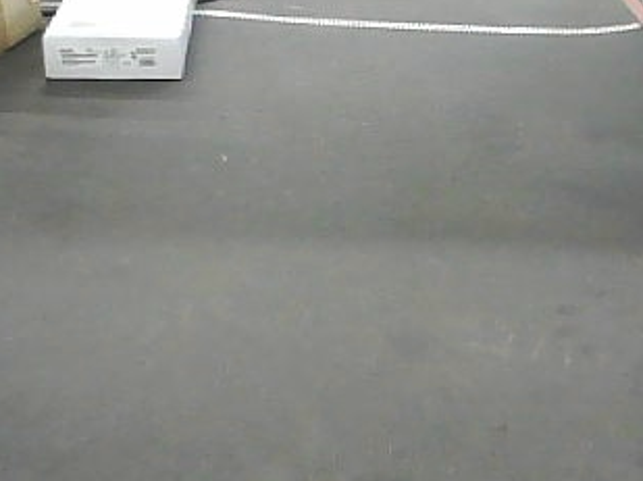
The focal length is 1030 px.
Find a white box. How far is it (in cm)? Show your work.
Pixel: (121, 23)
Edge pixels: (62, 2), (193, 6)
Size in pixels = sqrt((193 - 62)^2 + (6 - 2)^2) = 131 px
Actual size: about 14.2 cm
Distance = focal length * actual size / size in pixels = 1030 * 14.2 / 131 = 111.6 cm
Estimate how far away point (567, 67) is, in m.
1.157
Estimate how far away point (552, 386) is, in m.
0.612
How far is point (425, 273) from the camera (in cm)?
73.1
